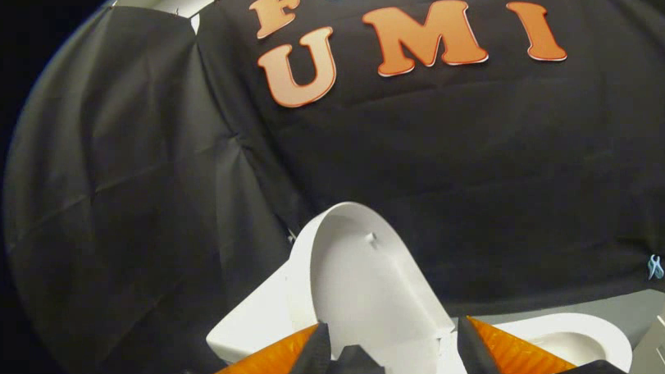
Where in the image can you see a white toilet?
(244,328)

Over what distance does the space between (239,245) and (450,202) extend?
2.692ft

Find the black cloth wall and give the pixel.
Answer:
[515, 184]

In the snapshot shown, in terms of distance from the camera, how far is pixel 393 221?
1008 mm

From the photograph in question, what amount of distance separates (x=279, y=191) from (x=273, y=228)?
0.621 feet

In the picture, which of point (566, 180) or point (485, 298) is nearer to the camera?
point (566, 180)

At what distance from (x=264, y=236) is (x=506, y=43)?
4.183ft

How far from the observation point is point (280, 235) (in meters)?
1.127

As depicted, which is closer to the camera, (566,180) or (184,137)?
(566,180)

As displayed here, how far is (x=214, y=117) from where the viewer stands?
1.043m

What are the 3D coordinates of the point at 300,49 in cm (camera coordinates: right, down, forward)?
(-16.5, -64.9, 97.1)

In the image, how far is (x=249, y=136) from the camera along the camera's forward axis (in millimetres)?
1137

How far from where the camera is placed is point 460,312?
1.001 meters

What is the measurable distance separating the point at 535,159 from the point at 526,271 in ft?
1.749

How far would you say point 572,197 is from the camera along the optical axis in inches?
27.26

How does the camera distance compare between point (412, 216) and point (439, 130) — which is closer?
point (439, 130)

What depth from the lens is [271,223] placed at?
1.117 metres

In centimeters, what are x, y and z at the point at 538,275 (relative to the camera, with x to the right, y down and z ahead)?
(83.7, 40.7, 80.9)

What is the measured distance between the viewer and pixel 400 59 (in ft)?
2.748
